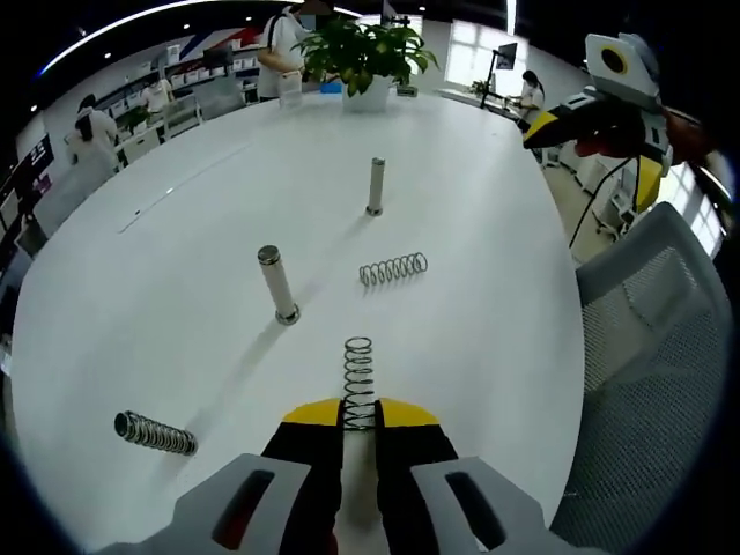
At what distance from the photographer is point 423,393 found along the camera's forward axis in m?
0.132

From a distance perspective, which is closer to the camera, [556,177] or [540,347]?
[540,347]

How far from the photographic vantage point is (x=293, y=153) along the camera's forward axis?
346 mm

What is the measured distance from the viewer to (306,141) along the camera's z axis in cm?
38.5

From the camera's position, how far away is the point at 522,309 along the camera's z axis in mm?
173

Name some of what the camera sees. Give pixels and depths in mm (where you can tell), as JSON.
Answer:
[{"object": "mesh office chair", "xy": [659, 383]}, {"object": "loose spring", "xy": [393, 269], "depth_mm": 188}, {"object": "bare metal pin", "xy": [275, 283], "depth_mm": 127}]

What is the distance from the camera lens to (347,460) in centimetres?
10.6

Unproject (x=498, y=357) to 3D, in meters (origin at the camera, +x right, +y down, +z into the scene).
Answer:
(0.093, 0.048, 0.146)

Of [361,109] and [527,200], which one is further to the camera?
[361,109]

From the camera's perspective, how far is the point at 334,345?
149 millimetres

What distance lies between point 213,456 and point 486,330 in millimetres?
198

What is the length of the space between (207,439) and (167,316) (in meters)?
0.107

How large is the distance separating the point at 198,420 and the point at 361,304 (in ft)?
0.446

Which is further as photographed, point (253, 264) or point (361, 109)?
point (361, 109)

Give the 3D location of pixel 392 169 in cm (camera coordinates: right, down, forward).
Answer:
(3.9, -16.5, 31.1)

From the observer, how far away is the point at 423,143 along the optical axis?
16.01 inches

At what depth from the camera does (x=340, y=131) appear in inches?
17.15

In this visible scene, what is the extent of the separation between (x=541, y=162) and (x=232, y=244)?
2.873 m
